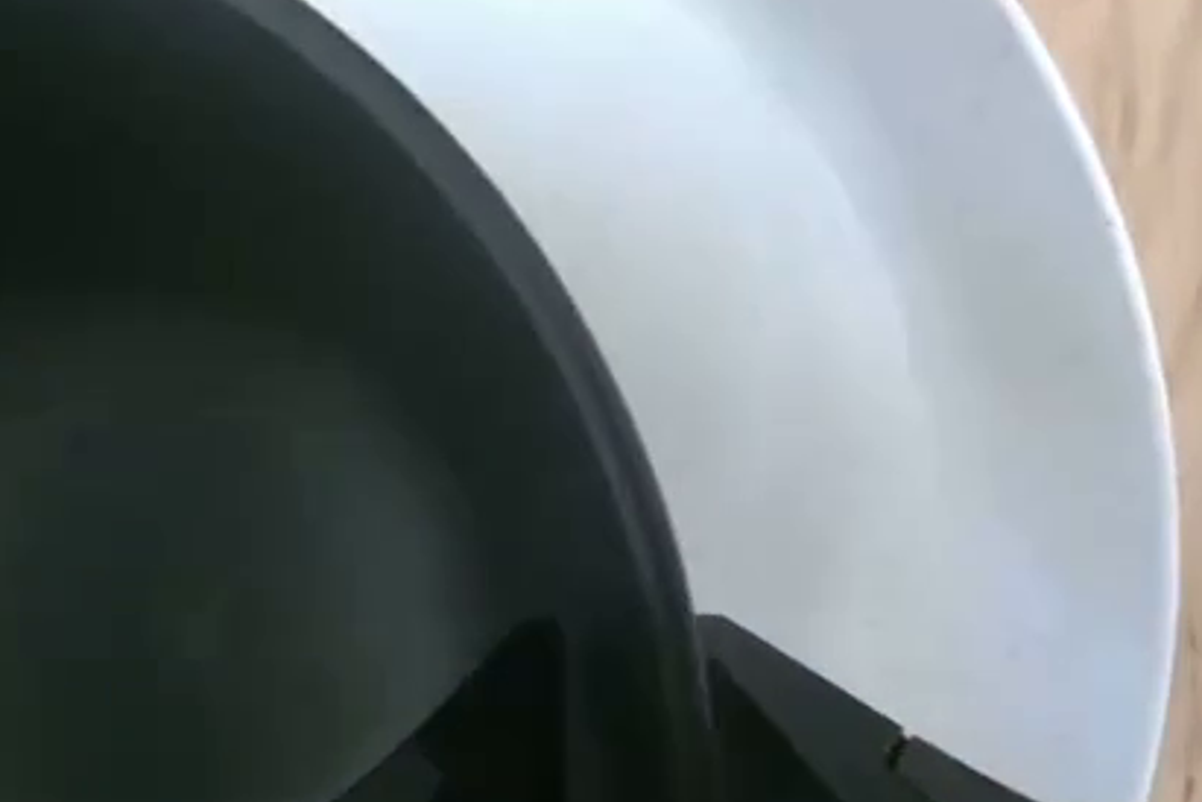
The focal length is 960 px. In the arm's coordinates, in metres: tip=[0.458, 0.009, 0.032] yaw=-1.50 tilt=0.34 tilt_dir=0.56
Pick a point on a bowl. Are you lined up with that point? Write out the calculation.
Bowl: pixel (36, 484)
Going straight down, the gripper lands at: (627, 651)
Offset right in the picture ~ -0.086 m
Offset up in the picture ~ 0.018 m
Picture right, in the arm's axes = (cos(yaw), sin(yaw)) = (cos(-1.50), sin(-1.50)) = (0.071, -0.997)
Picture up, in the arm's axes = (-sin(yaw), cos(yaw)) = (0.997, 0.071)
Move = offset right * picture right + offset up * picture up = -0.086 * (0.071, -0.997) + 0.018 * (0.997, 0.071) = (0.012, 0.087) m
New position = tip + move = (0.458, 0.009) + (0.012, 0.087) = (0.470, 0.096) m
Distance to move = sqrt(0.012**2 + 0.087**2) = 0.088 m
Lined up (within 0.02 m)? 0.088 >= 0.02, so no
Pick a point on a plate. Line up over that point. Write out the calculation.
Plate: pixel (916, 396)
Going straight down, the gripper lands at: (627, 651)
Offset right in the picture ~ 0.038 m
Offset up in the picture ~ 0.030 m
Picture right, in the arm's axes = (cos(yaw), sin(yaw)) = (cos(-1.50), sin(-1.50)) = (0.071, -0.997)
Picture up, in the arm's axes = (-sin(yaw), cos(yaw)) = (0.997, 0.071)
Move = offset right * picture right + offset up * picture up = 0.038 * (0.071, -0.997) + 0.030 * (0.997, 0.071) = (0.033, -0.036) m
New position = tip + move = (0.458, 0.009) + (0.033, -0.036) = (0.491, -0.027) m
Distance to move = sqrt(0.033**2 + (-0.036)**2) = 0.049 m
Lined up before the move (within 0.02 m)? 0.049 >= 0.02, so no
